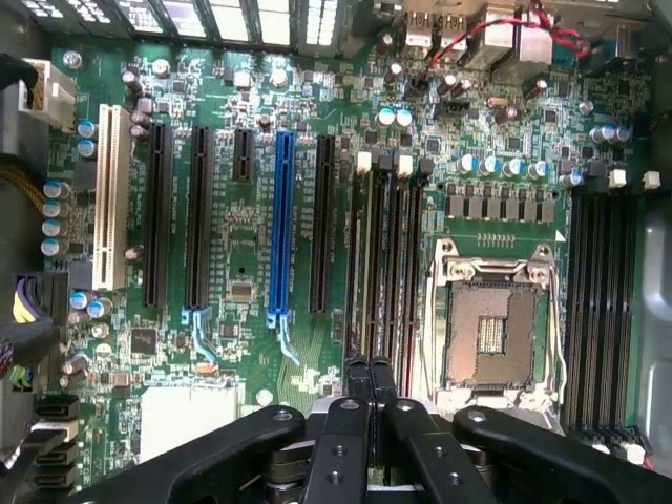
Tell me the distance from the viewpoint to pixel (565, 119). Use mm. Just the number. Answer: 229
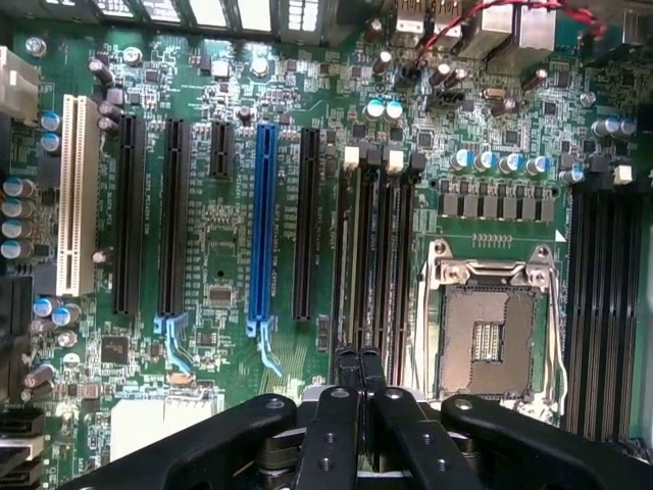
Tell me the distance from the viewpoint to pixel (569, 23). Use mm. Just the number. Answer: 196
